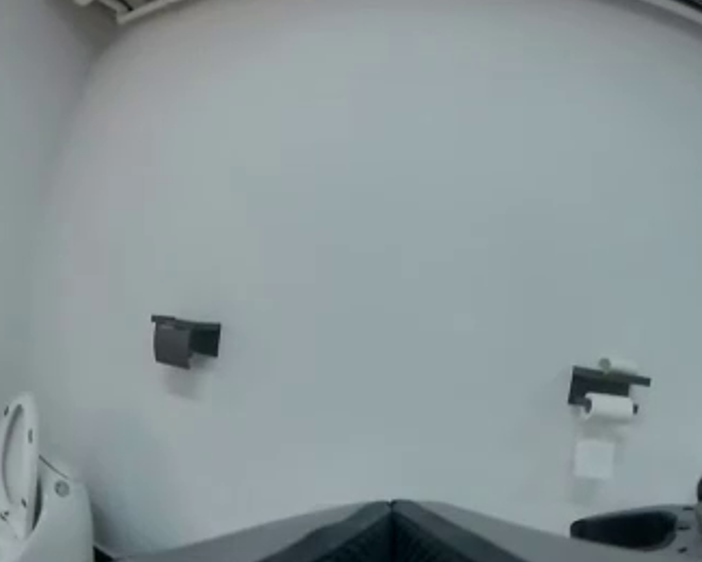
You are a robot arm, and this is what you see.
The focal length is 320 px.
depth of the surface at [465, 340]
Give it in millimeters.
741

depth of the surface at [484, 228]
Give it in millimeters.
782

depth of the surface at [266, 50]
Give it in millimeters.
1072

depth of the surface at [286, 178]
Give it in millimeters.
937

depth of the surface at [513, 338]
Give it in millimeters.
716

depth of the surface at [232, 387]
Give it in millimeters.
860

